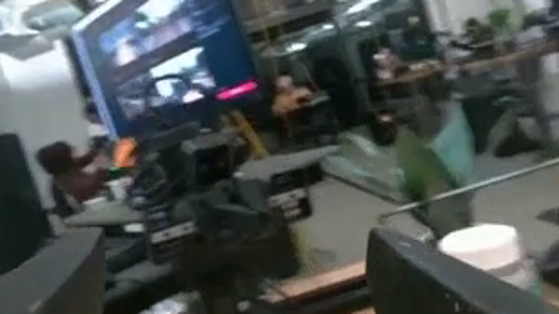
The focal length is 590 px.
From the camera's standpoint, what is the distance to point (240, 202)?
60.3 cm

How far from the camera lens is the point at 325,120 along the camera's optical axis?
5.007 meters

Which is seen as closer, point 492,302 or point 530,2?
point 492,302

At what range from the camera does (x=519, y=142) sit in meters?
4.479

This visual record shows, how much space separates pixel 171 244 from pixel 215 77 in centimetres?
66.4

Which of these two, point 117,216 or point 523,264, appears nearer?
point 523,264

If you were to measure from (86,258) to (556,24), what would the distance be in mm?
4703

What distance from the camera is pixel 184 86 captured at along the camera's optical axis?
1.258m

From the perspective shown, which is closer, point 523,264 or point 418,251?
point 418,251

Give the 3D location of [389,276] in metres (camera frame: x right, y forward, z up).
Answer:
(0.018, 0.101, -0.020)

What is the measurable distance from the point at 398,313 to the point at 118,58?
4.529 ft

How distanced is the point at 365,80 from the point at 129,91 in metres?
3.767

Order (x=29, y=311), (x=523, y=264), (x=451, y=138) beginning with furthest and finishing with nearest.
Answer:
(x=451, y=138) > (x=523, y=264) > (x=29, y=311)

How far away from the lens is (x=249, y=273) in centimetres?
78.7

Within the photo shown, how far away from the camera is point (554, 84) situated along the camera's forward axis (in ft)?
14.199

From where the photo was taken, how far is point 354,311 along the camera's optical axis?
2.569ft

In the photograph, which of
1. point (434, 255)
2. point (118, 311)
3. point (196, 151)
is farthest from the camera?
point (118, 311)

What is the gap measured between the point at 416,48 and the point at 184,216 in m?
4.571

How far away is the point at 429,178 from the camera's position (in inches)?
25.95

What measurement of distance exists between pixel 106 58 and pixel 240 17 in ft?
1.507

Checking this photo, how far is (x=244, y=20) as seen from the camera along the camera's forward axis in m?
1.140

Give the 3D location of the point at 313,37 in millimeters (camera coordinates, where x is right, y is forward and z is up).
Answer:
(261, 5008, 1001)

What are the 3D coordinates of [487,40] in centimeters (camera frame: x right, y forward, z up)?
(149.7, 457.4, 85.4)
